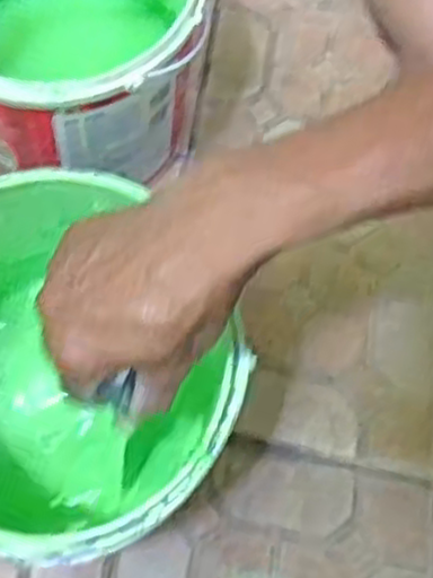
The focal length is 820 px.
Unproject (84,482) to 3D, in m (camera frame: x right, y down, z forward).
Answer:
(-0.086, 0.122, 0.545)

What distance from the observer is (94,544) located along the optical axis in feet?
1.216

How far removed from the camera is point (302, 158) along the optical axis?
0.317 metres

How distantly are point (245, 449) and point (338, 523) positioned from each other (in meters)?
0.072

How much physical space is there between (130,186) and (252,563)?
26.6cm

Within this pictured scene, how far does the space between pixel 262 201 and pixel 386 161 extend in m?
0.048

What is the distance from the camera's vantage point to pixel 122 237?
13.19 inches

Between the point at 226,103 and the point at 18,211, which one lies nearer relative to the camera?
the point at 18,211

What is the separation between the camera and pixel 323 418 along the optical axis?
586 mm

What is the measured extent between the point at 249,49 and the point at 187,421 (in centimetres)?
31.1

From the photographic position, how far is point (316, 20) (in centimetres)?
68.2

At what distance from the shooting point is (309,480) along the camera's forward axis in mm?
572

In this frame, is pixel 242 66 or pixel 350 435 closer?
pixel 350 435

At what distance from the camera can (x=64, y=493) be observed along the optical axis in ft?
1.779

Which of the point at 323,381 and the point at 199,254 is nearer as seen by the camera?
the point at 199,254

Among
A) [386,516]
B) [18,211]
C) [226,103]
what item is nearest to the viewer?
[18,211]

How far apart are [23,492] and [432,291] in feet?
1.018

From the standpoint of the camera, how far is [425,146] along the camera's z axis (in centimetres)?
31.1

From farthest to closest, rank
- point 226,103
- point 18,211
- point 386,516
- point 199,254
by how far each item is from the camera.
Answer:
point 226,103
point 386,516
point 18,211
point 199,254

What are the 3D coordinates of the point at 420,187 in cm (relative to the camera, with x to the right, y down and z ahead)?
(7.5, -3.9, 31.5)

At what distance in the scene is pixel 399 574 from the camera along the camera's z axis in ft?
1.847

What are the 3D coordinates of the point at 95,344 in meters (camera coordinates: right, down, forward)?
(-0.049, 0.022, 0.330)

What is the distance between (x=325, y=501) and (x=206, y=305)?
0.286m
